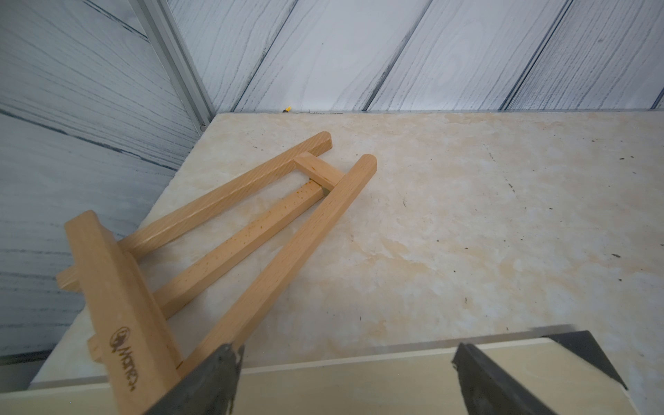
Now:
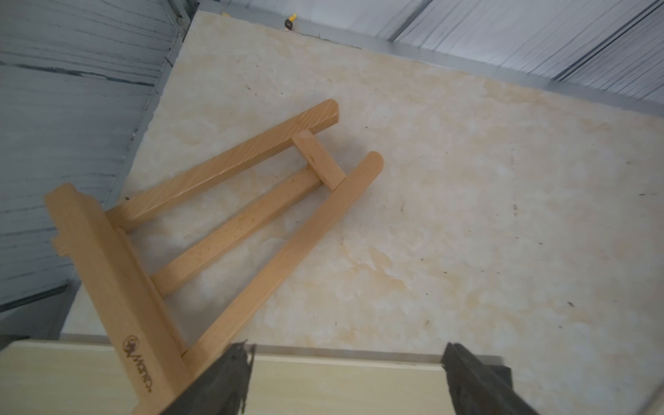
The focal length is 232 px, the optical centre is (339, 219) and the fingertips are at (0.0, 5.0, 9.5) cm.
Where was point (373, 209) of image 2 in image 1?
[377, 208]
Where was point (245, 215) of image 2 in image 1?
[254, 224]
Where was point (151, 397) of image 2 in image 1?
[134, 397]
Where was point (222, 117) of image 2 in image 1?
[233, 167]
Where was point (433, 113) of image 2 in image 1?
[410, 138]
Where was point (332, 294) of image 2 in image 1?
[350, 289]
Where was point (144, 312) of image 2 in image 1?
[141, 310]
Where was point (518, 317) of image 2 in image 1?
[566, 278]
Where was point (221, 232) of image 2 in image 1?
[230, 242]
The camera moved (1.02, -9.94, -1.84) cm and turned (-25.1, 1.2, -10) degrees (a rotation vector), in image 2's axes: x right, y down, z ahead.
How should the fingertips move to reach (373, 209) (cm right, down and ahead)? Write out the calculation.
Same point in image 1: (377, 208)
Lens distortion: small
With the camera's turn undone = (377, 208) rotated by (25.1, -1.2, 10) degrees = (387, 105)
Disparity in y = 105 - 209 = -104 px
Pixels from centre = 105 - 219 = -114 px
Depth = (focal length × move down - pixels from centre × move ahead) / disparity = (232 × (-9.94) - (-114) × (-1.84)) / (-104) = (-2306.08 - 209.76) / (-104) = -2515.84 / (-104) = 24.2 cm
Right of the camera ≈ 3.5 cm
Down from the camera ≈ -0.9 cm
Offset = (right, down, depth) - fingertips = (3.5, -0.9, 24.2) - (0.0, 5.0, 9.5) = (3.5, -5.9, 14.7) cm
Between the fingers? no
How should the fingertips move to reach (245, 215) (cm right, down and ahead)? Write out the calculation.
Same point in image 1: (254, 224)
Lens distortion: small
With the camera's turn undone = (254, 224) rotated by (25.1, -1.2, 10) degrees = (249, 98)
Disparity in y = 98 - 215 = -117 px
Pixels from centre = 98 - 219 = -121 px
Depth = (focal length × move down - pixels from centre × move ahead) / disparity = (232 × (-9.94) - (-121) × (-1.84)) / (-117) = (-2306.08 - 222.64) / (-117) = -2528.72 / (-117) = 21.6 cm
Right of the camera = (x - centre x) × depth / focal length = (245 - 339) × 21.6 / 232 = -8.8 cm
Down from the camera = (y - centre y) × depth / focal length = (215 - 219) × 21.6 / 232 = -0.4 cm
Offset = (right, down, depth) - fingertips = (-8.8, -0.4, 21.6) - (0.0, 5.0, 9.5) = (-8.8, -5.4, 12.1) cm
Between the fingers? no
